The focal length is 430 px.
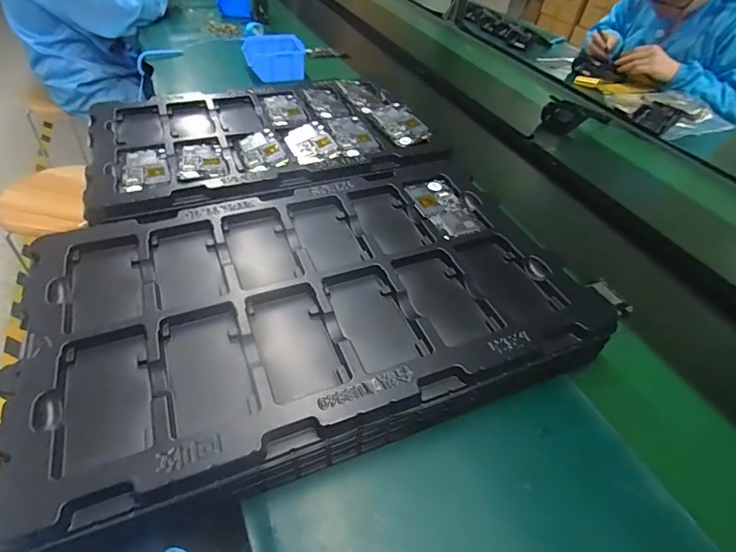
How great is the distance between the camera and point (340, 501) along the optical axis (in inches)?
14.98

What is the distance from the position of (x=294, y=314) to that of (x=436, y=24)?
1453 mm

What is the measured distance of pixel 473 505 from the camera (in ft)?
1.28

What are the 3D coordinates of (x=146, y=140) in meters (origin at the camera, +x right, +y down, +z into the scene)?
(-0.368, -0.224, 0.698)

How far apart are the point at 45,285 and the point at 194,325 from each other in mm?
162

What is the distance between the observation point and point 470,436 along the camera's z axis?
0.43 metres

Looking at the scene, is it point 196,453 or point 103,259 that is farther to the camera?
point 103,259

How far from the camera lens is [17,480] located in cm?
30.2

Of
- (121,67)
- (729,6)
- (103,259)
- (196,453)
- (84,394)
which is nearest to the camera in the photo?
(196,453)

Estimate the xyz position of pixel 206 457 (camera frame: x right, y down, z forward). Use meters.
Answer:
(-0.123, 0.138, 0.321)

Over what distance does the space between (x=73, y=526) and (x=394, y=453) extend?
262mm

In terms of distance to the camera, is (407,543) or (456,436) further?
(456,436)

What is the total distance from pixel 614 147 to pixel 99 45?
4.615ft

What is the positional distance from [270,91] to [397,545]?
789 mm

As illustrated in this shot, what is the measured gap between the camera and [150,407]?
354 mm

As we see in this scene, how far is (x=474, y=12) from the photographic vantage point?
1.45 m

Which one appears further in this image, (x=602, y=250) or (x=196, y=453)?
(x=602, y=250)

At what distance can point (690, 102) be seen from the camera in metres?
1.08

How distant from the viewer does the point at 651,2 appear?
1218mm

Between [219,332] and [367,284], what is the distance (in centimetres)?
16.7

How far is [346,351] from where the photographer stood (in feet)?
1.32

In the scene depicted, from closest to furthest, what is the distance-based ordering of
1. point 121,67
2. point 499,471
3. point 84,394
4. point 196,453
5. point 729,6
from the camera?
1. point 196,453
2. point 84,394
3. point 499,471
4. point 729,6
5. point 121,67

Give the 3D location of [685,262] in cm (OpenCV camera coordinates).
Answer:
(54.2, -2.2, 74.4)
